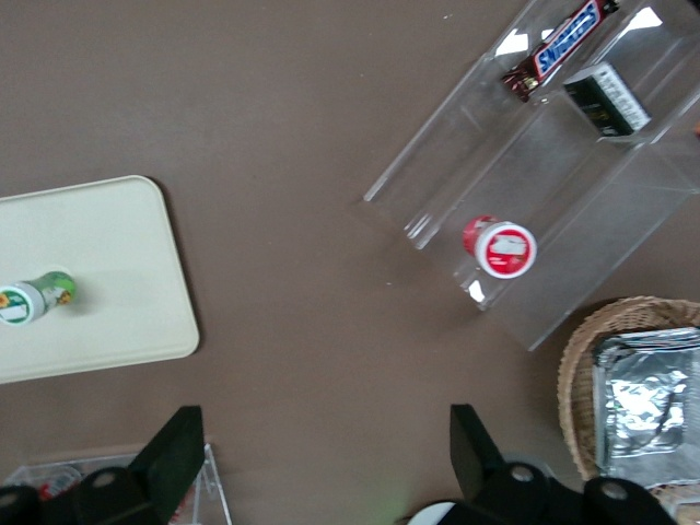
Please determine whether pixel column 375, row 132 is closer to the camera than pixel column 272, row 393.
Yep
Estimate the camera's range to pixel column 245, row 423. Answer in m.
0.646 metres
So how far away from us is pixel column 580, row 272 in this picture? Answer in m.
0.537 metres
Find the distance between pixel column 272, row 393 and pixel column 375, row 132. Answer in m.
0.404 metres
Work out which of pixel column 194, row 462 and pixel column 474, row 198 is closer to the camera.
Pixel column 194, row 462
